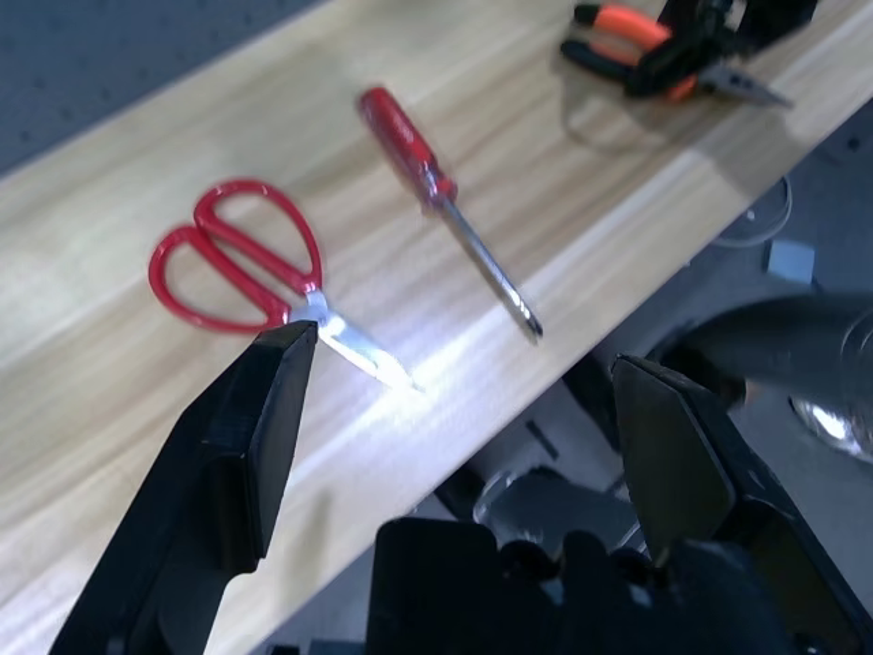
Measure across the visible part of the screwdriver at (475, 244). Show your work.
Real size ≈ 18.2 cm
Edge pixels: (366, 91), (540, 335)
Apparent size = √((540 - 366)² + (335 - 91)²) = 300 px
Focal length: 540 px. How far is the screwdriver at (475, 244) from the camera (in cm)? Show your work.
Depth = focal length · real size / apparent size = 540 · 18.2 / 300 = 32.8 cm
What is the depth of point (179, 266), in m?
0.312
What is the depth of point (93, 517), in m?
0.267
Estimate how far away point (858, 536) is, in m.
0.861
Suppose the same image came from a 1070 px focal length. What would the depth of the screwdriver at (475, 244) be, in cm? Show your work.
Depth = focal length · real size / apparent size = 1070 · 18.2 / 300 = 64.9 cm
